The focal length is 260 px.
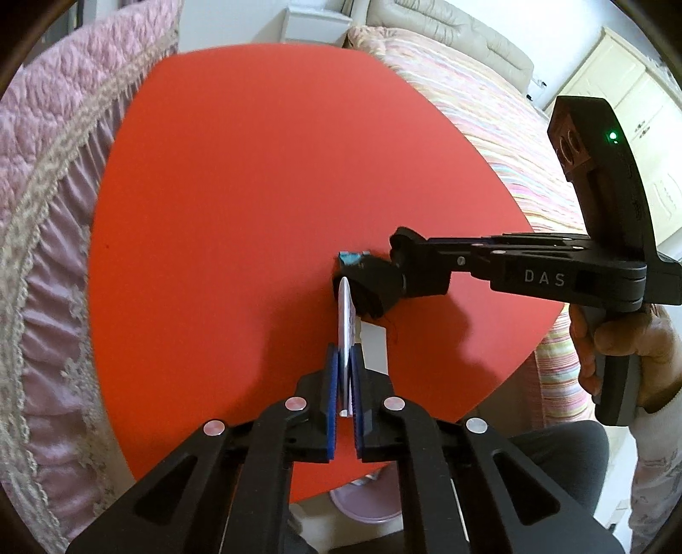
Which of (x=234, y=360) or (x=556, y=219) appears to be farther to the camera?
(x=556, y=219)

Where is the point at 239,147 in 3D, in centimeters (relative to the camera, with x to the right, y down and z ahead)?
(-10.4, -14.1, 21.9)

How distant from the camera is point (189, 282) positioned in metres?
0.16

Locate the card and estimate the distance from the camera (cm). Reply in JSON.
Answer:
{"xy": [344, 315], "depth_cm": 12.7}

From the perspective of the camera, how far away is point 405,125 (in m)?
0.32

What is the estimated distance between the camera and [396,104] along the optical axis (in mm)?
353

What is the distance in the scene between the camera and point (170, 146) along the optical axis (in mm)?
199

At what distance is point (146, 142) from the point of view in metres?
0.19

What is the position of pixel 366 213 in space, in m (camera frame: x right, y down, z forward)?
(0.020, -0.067, 0.226)

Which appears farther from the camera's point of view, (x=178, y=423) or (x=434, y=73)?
(x=434, y=73)

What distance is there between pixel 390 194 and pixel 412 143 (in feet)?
0.41

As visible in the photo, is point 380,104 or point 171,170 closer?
point 171,170

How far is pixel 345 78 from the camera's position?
14.02 inches

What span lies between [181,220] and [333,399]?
0.588 feet

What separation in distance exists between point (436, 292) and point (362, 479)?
0.56m

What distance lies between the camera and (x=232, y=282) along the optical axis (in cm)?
16.8

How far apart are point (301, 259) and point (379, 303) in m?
0.07

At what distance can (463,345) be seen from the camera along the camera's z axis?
0.20m
